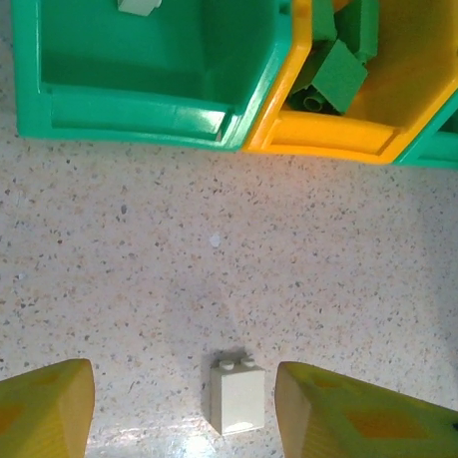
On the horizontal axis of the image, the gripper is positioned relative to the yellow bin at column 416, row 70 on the left.
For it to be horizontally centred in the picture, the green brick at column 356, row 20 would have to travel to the left.
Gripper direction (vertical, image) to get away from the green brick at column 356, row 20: down.
